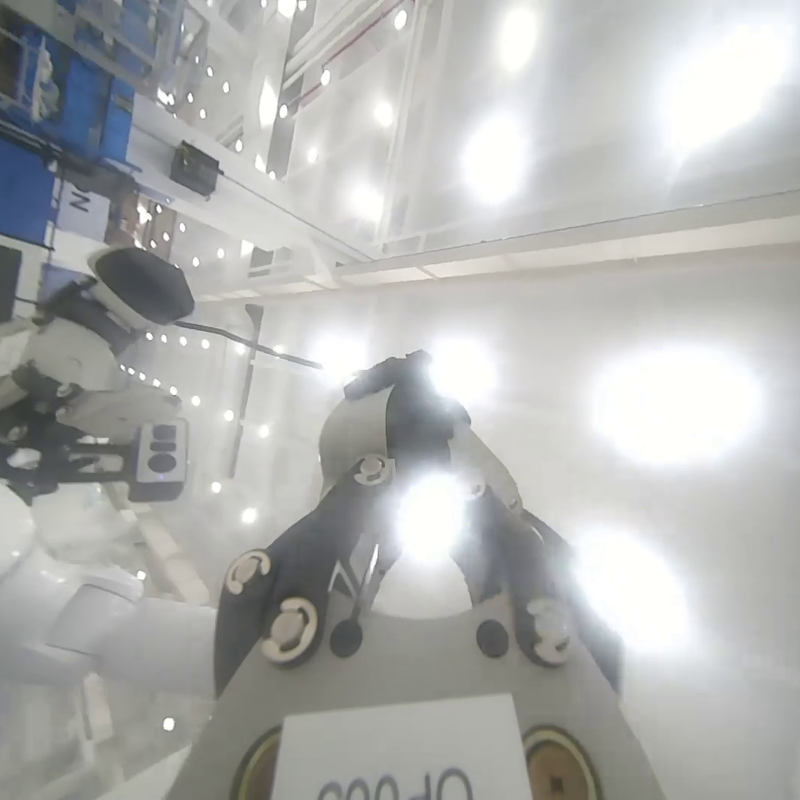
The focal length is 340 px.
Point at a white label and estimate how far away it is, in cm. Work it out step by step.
Pixel: (440, 748)
Opposite edges: (280, 747), (522, 747)
Apparent span = 522 - 280 = 242 px
Actual span: about 3.7 cm
Depth = focal length * actual span / apparent span = 340 * 3.7 / 242 = 5.2 cm
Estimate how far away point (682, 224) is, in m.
1.61
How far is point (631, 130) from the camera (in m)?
2.10
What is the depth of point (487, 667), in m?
0.06
